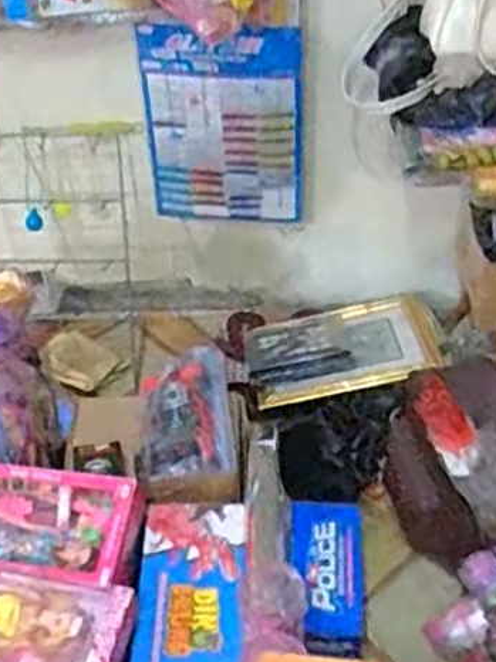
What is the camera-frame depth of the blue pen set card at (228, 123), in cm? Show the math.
Opposite edges: (183, 26), (183, 220)
Real size across the view: about 30.8 cm
Size in pixels = 220 - 26 = 194 px
Focal length: about 880 px
Distance = focal length * real size / size in pixels = 880 * 30.8 / 194 = 139.7 cm
